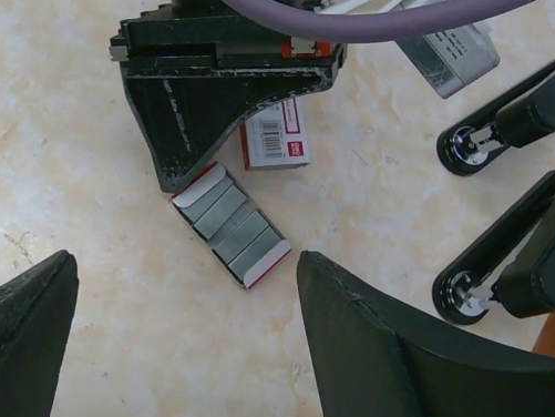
Report the depth value at the spot at pixel column 290, row 18. Give it in metres.
Answer:
0.133
Report the depth value at the spot at pixel column 384, row 354. Give it in metres.
Answer:
0.088
Report the depth value at the spot at pixel column 166, row 120. Give it in metres.
Answer:
0.235
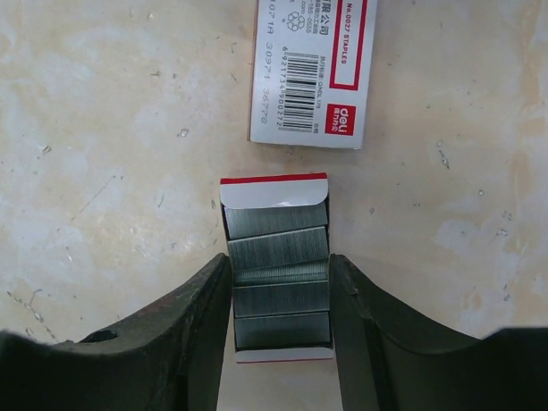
Report the depth value at the spot at pixel column 70, row 197. Give it in metres.
Answer:
0.148
Report the depth value at the spot at pixel column 494, row 73. Give it in metres.
Answer:
0.139
Report the depth value at the spot at pixel column 250, row 78. Give it in metres.
Answer:
0.140
